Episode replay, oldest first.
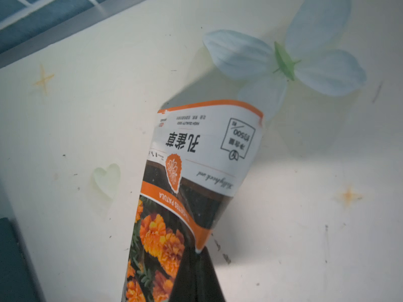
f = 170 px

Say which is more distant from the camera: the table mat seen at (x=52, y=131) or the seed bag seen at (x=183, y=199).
table mat
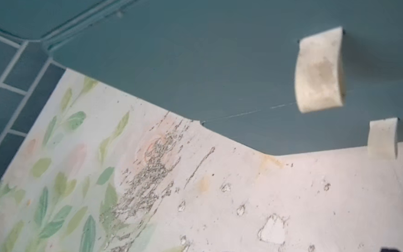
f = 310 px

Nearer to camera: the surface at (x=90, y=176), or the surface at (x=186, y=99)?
surface at (x=186, y=99)
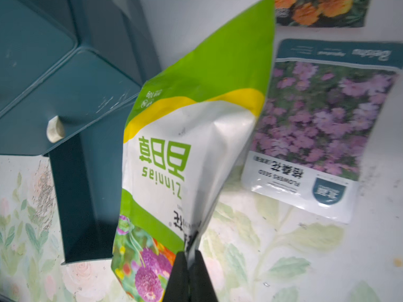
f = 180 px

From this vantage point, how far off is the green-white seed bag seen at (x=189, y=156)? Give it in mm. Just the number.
94
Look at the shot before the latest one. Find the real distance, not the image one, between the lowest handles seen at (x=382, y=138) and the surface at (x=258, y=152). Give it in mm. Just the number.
119
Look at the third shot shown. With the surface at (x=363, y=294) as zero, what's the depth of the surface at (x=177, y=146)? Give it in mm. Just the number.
-95
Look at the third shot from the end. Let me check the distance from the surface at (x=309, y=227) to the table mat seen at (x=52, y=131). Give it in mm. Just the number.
273
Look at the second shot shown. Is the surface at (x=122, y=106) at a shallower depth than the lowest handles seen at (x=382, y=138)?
no
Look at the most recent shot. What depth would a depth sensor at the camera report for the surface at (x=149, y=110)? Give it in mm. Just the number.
115
